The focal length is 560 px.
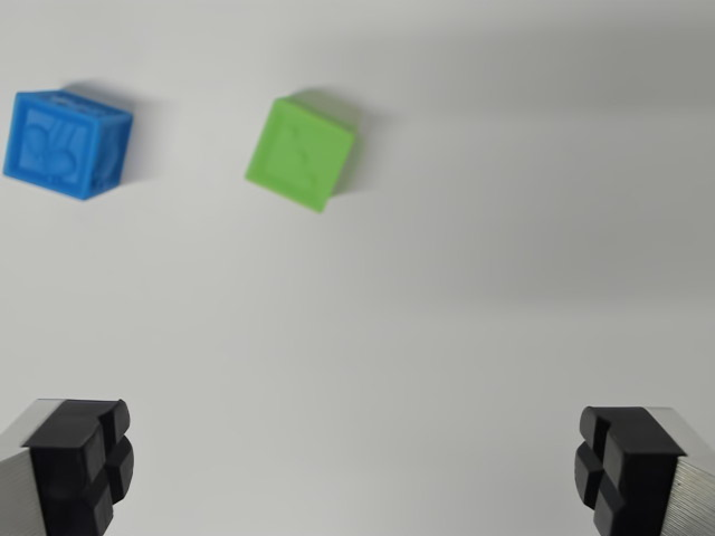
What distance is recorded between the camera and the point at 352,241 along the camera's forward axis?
42.3 centimetres

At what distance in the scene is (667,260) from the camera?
0.425 meters

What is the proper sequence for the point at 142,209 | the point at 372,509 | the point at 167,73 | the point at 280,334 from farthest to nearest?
1. the point at 372,509
2. the point at 280,334
3. the point at 142,209
4. the point at 167,73

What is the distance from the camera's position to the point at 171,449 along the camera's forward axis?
48.1cm

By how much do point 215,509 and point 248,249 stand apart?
24.2cm

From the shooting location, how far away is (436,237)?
42.1cm

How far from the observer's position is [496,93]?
0.389 meters

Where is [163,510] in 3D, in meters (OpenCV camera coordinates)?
(-0.179, 0.212, 0.501)

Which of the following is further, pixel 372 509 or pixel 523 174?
pixel 372 509

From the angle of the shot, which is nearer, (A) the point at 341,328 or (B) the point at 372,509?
(A) the point at 341,328

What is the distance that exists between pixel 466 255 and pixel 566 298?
0.282ft

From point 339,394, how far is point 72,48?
1.040 feet

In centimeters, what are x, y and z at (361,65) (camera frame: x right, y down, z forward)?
(-0.4, -13.9, 38.5)

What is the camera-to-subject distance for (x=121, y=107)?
0.395m

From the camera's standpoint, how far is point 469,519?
0.500 m

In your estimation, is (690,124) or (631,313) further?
(631,313)

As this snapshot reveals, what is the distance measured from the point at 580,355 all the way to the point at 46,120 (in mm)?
412

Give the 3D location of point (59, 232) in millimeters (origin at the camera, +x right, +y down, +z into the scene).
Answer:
(-228, -27, 424)

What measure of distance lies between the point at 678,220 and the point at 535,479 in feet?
0.793

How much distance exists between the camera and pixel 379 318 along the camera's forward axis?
1.450 ft

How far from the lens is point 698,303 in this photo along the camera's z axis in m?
0.435

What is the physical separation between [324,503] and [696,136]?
411mm

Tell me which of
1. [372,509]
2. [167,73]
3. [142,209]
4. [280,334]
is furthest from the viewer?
[372,509]
